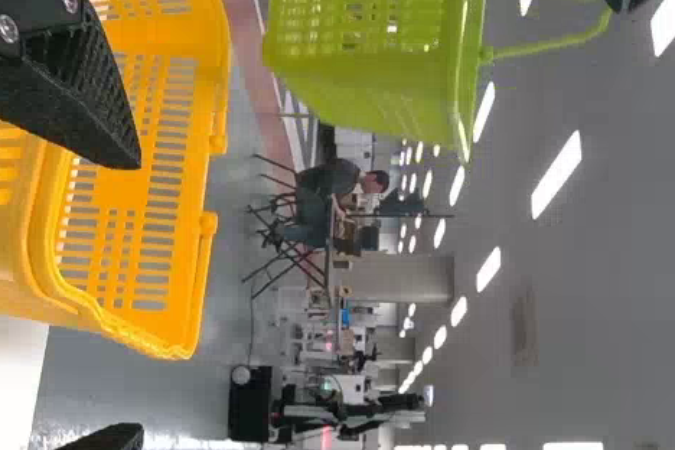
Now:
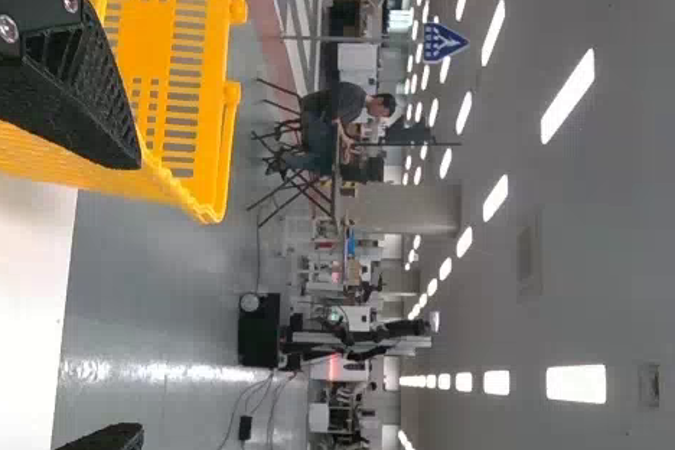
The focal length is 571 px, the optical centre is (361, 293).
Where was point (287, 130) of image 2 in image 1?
[283, 203]
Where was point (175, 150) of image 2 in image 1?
[148, 282]
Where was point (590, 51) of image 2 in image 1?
[576, 132]
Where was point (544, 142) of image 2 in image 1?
[534, 218]
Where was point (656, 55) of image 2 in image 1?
[640, 139]
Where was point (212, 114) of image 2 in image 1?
[188, 246]
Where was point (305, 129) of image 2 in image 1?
[300, 203]
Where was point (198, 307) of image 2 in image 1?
[188, 382]
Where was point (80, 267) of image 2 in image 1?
[67, 347]
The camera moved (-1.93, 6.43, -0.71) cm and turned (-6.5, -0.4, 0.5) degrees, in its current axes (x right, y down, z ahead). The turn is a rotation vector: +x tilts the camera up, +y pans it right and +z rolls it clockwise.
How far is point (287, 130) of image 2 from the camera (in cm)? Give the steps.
Match in image 1: (283, 203)
Lens distortion: small
With the camera's turn undone = (283, 203) rotated by (6.5, 0.4, -0.5) degrees = (284, 136)
Shift in y = 136 − 130 = 6 px, too small to triangulate
Depth ≈ 579.9 cm
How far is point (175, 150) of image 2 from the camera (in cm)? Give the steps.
Match in image 1: (148, 282)
Lens distortion: small
With the camera's turn undone = (148, 282) rotated by (6.5, 0.4, -0.5) degrees = (150, 219)
Shift in y = 219 − 150 = 69 px
Pixels from centre = 219 − 293 = -74 px
Depth = (focal length × move down − pixels from centre × move ahead) / shift = (571 × 6.43 − (-74) × (-0.71)) / 69 = (3671.53 − 52.54) / 69 = 3618.99 / 69 = 52.4 cm
